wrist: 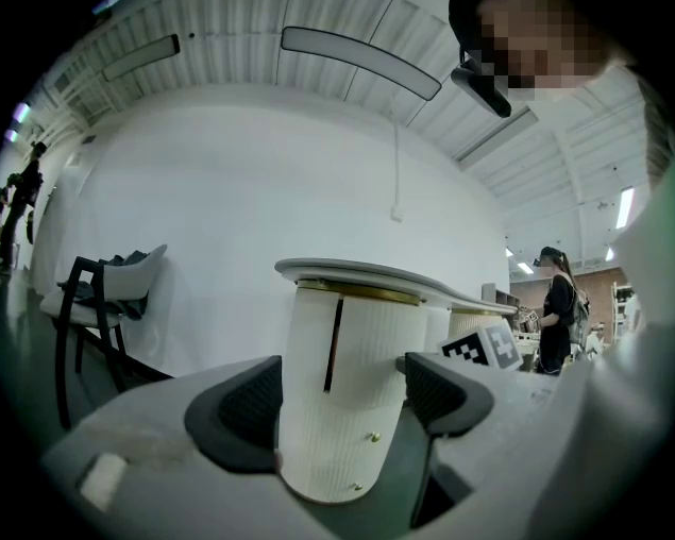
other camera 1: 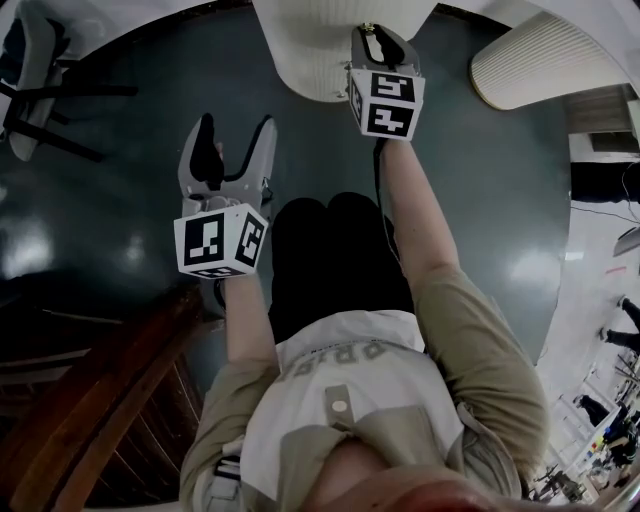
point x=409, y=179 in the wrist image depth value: 113.9 cm
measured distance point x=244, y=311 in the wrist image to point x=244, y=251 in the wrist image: 29.8 cm
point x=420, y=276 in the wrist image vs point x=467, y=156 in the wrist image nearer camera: point x=420, y=276 in the wrist image
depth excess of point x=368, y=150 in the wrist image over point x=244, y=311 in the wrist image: 37.9 cm
